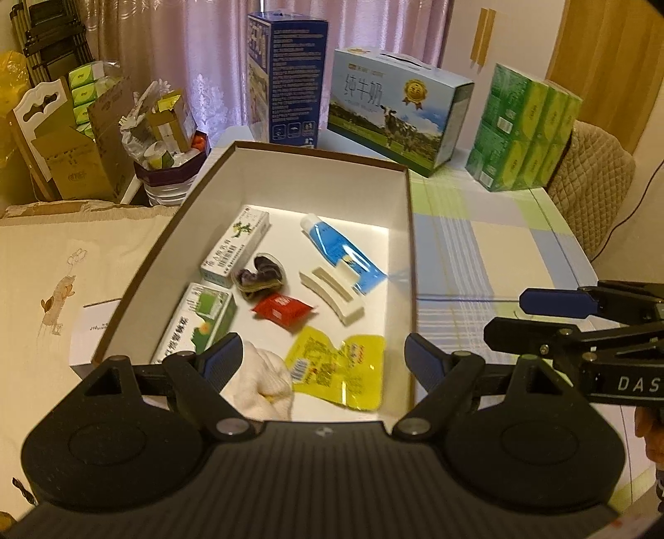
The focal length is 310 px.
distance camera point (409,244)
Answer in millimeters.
301 mm.
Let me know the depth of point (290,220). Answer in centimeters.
47.3 cm.
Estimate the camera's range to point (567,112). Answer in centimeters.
46.6 cm.
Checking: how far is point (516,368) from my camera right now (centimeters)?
8.1 cm.
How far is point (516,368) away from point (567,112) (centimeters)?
71.5 cm.
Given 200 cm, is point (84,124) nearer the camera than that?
Yes.
